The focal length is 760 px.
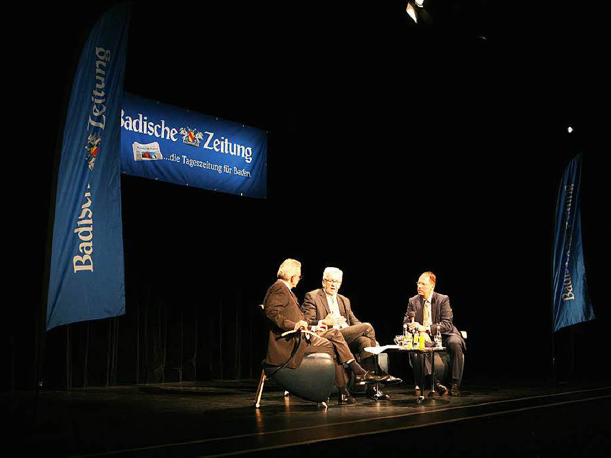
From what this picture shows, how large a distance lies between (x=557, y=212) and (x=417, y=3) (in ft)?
9.75

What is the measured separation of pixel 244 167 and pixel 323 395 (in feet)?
13.8

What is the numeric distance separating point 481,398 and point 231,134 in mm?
4397

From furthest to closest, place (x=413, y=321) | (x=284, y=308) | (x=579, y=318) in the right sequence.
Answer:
1. (x=579, y=318)
2. (x=413, y=321)
3. (x=284, y=308)

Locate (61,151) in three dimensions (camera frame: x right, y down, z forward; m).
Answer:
(-1.47, -0.47, 4.55)

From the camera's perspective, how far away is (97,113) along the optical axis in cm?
478

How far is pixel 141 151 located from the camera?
8211 mm

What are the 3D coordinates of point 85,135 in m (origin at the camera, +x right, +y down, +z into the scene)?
(-1.37, -0.59, 4.70)

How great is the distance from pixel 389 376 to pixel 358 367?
0.94 feet

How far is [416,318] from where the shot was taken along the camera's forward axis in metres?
7.05

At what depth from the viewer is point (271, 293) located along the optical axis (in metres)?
5.85

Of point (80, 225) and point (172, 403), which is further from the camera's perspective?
point (172, 403)

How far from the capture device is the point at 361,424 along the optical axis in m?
4.86

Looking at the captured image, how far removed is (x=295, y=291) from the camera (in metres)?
9.96

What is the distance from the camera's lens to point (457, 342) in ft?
22.7

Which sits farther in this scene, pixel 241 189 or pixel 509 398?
pixel 241 189

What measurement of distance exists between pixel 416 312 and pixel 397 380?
82cm

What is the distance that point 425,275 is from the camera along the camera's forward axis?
7.02 metres

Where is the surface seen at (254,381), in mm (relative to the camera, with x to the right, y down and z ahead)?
(-611, 1827, 9055)

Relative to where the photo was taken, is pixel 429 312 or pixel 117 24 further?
pixel 429 312

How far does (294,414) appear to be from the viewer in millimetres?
5461

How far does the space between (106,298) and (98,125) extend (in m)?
1.09

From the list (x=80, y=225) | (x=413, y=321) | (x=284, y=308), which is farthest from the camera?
(x=413, y=321)
